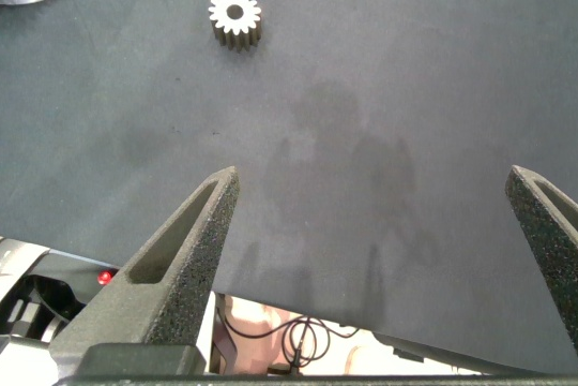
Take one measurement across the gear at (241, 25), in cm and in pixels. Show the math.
True span ≈ 4.0 cm
Endpoints: (212, 25), (260, 25)
Apparent span = 260 − 212 = 48 px
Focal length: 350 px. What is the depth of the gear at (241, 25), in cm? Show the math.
Depth = focal length × true span / apparent span = 350 × 4.0 / 48 = 29.2 cm
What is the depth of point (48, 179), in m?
0.269
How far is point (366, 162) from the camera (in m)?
0.321
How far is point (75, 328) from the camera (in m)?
0.066
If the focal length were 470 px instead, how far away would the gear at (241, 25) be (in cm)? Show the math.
Depth = focal length × true span / apparent span = 470 × 4.0 / 48 = 39.2 cm
